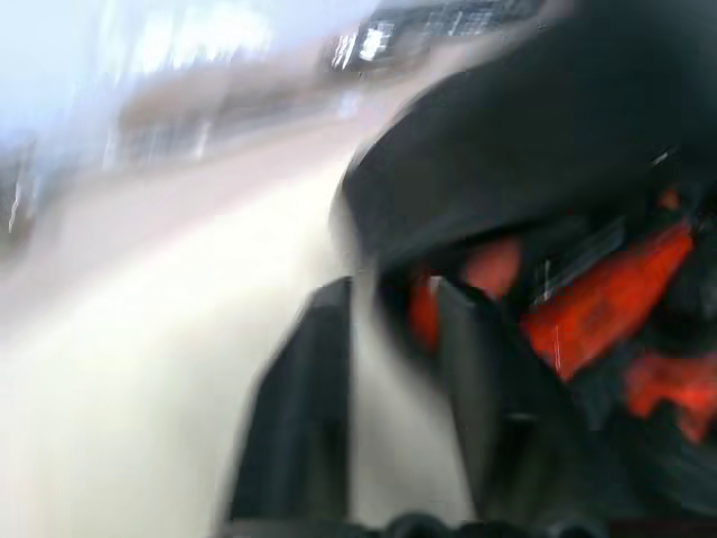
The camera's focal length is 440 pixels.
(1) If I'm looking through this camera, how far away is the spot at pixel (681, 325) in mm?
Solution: 141 mm
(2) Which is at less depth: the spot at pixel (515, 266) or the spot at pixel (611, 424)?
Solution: the spot at pixel (611, 424)
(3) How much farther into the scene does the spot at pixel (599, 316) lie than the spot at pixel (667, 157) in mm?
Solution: 31 mm
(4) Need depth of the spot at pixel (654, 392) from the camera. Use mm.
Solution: 130 mm
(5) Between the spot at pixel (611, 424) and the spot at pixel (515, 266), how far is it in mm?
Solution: 54 mm
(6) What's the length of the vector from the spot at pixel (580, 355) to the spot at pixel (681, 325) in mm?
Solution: 35 mm
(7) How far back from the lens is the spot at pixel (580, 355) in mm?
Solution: 138 mm
